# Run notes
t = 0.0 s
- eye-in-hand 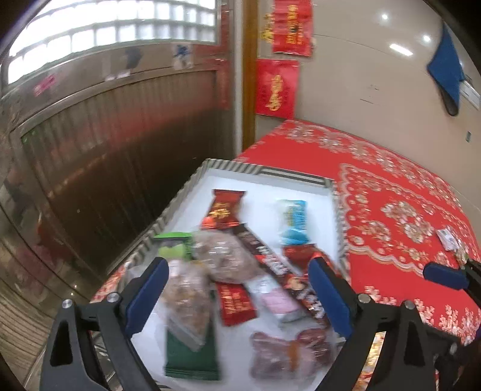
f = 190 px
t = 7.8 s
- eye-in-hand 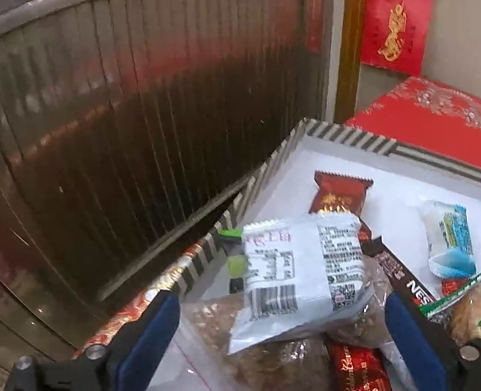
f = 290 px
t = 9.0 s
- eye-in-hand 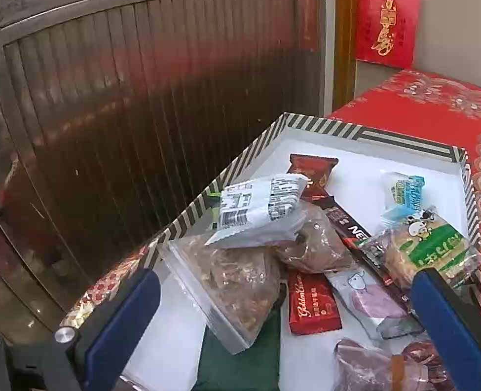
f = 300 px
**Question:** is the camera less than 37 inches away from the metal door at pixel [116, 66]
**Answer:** yep

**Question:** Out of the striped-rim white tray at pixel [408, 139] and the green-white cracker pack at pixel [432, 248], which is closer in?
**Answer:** the green-white cracker pack

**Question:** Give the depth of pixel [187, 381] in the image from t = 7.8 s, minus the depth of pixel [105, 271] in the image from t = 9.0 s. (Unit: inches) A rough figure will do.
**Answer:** -14 inches

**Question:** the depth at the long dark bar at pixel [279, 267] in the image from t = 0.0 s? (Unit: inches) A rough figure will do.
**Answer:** about 7 inches

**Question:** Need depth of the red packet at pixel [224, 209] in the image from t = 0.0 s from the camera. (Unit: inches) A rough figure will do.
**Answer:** about 9 inches

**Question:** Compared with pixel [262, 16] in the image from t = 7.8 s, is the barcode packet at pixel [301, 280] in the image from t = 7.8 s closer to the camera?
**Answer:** yep

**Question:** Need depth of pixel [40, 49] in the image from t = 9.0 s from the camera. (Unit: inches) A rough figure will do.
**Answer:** about 11 inches

